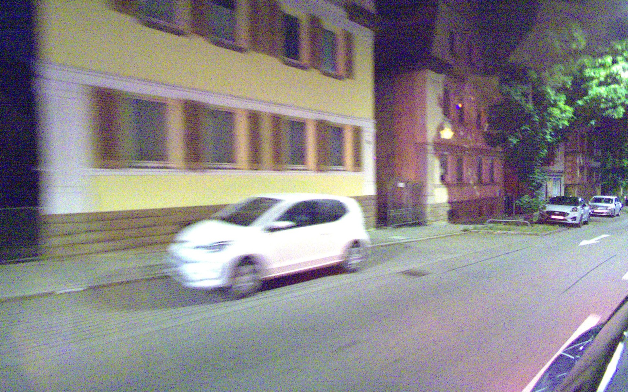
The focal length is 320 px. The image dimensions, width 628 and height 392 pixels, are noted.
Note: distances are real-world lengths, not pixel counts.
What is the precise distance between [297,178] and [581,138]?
38148 millimetres

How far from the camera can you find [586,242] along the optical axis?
10.6 metres

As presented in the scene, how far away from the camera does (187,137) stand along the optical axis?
24.5ft

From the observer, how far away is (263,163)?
888cm

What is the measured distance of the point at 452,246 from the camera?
9.45 meters

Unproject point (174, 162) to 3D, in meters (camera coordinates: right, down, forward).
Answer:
(-3.15, -0.66, 7.56)

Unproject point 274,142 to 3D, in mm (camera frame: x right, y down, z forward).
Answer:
(-988, -1333, 9096)

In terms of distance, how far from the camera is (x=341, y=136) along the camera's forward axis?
38.1 ft

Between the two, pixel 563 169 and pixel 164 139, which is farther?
pixel 563 169

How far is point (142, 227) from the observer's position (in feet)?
22.8

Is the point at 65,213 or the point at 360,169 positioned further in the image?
the point at 360,169

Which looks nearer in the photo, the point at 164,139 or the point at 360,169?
the point at 164,139

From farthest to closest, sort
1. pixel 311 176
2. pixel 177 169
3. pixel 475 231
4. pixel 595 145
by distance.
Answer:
1. pixel 595 145
2. pixel 475 231
3. pixel 311 176
4. pixel 177 169

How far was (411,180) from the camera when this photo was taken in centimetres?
1510

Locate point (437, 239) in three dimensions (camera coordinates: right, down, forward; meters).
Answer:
(4.20, 1.49, 10.71)

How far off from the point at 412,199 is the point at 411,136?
2.85 meters

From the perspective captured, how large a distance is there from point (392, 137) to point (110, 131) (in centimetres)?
1237

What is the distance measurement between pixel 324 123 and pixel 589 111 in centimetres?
1096

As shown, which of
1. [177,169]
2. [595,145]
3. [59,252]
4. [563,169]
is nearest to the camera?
[59,252]

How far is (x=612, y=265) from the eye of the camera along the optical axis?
23.0ft

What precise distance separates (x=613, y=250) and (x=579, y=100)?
24.4 ft

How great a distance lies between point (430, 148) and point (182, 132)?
1093cm

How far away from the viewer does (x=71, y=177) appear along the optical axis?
620 centimetres
